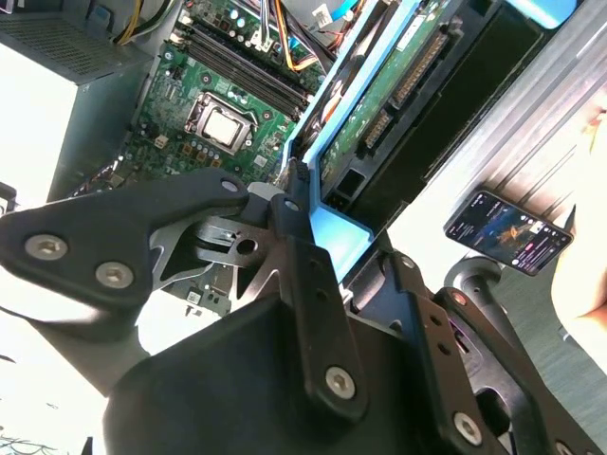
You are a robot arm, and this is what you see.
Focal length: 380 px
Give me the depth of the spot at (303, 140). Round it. 20 centimeters
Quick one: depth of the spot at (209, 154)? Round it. 44 centimeters
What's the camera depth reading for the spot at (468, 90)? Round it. 11 centimeters
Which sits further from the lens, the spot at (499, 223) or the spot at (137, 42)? The spot at (499, 223)
